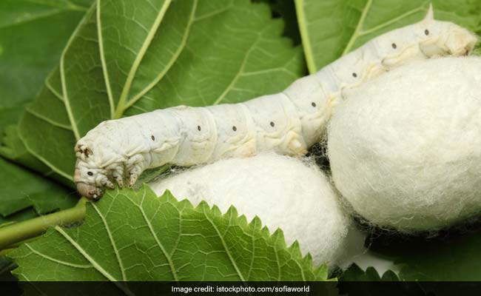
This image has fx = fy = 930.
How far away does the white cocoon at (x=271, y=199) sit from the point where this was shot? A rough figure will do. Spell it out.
fourteen centimetres

